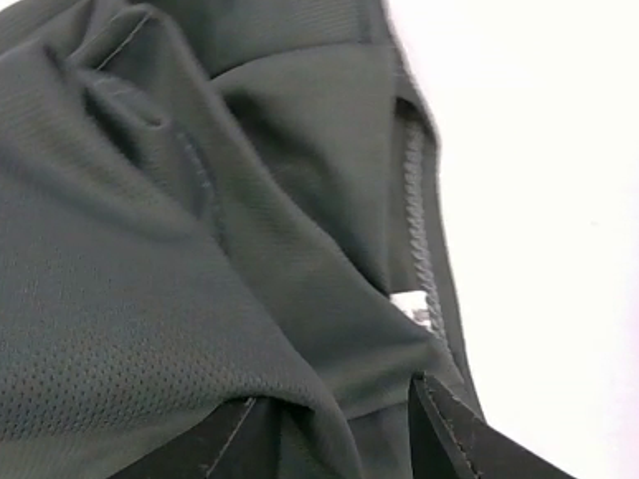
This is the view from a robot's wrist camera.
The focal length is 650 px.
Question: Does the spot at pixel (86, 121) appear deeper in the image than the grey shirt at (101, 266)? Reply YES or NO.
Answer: YES.

